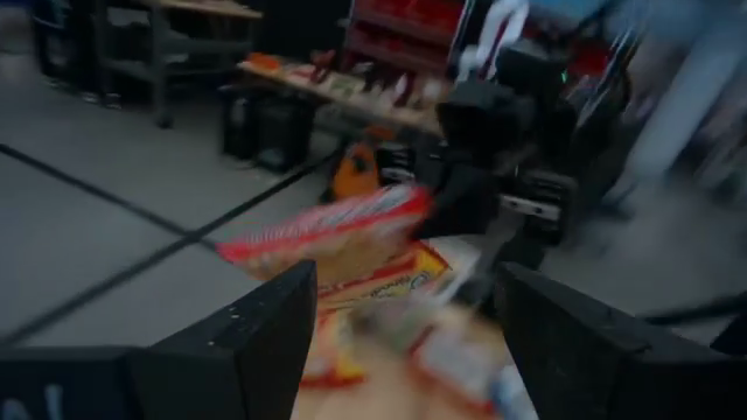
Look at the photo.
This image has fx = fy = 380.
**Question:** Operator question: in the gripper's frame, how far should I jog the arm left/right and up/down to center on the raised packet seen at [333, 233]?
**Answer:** 1.6 inches to the left, 1.8 inches down

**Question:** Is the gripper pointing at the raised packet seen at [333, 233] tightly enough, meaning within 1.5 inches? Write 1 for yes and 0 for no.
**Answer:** 0

